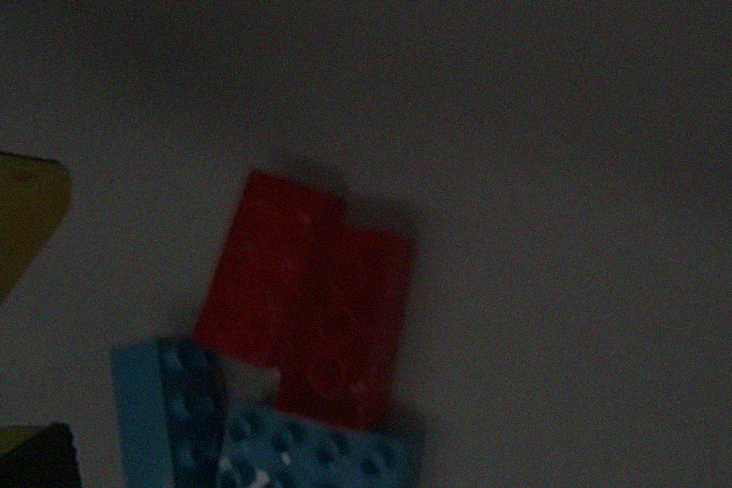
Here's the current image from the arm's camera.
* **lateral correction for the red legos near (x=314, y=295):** Left: 4.5 cm
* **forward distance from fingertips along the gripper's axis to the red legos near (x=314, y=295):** 15.8 cm
